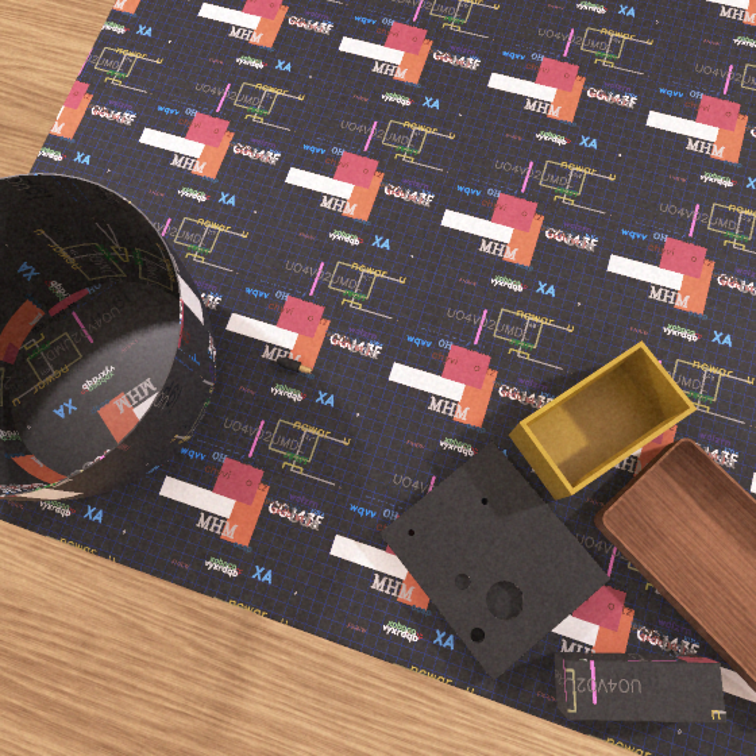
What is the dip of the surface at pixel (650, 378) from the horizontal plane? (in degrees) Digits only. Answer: 90
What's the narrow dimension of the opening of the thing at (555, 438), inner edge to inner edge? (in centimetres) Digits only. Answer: 5.7
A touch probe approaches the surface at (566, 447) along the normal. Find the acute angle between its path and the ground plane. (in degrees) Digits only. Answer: 90
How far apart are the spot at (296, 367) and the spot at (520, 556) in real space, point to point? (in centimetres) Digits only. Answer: 23.8
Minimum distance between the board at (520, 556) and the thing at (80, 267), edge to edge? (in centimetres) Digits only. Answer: 16.7
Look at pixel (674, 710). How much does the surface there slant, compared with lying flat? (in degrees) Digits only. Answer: 0
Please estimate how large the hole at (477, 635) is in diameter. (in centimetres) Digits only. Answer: 1.1
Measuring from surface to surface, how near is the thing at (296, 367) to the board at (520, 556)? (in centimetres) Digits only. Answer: 14.1
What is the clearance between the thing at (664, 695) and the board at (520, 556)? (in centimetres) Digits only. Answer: 1.6
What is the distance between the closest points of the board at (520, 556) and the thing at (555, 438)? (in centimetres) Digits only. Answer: 1.0
